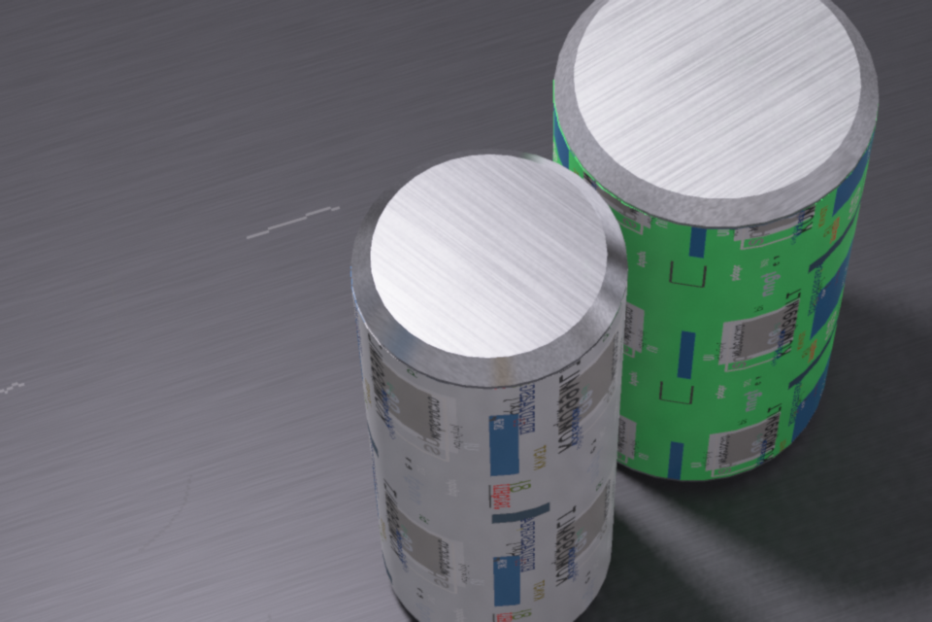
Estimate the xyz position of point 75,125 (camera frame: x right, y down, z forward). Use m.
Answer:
(-0.100, -0.047, 0.695)

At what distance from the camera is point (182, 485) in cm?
64.3

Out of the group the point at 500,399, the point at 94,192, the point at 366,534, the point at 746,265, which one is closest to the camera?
the point at 500,399

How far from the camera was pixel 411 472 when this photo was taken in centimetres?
55.1

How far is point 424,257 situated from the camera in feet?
1.695

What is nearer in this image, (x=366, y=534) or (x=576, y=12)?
(x=366, y=534)

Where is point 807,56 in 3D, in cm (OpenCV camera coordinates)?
(6.9, -5.2, 55.2)

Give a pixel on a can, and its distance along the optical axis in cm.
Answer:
(720, 211), 53.7 cm

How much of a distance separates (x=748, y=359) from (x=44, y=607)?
0.570 ft

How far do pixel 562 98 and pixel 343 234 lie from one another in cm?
13.7

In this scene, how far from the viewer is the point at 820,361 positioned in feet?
2.024

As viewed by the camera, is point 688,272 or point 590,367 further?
point 688,272

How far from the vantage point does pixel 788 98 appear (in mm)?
547

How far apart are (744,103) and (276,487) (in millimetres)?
162

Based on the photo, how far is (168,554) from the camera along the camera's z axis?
63.4 cm

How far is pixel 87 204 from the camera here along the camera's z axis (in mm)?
683

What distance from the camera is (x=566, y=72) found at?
1.816 ft

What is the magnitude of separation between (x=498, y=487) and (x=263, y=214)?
0.159 metres
